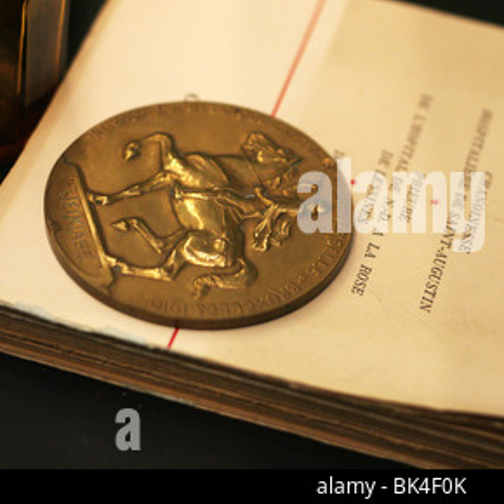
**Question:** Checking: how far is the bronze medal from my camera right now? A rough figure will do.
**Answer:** 334 millimetres

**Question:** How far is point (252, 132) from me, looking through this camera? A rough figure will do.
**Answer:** 350 millimetres

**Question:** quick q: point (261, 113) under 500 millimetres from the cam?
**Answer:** yes

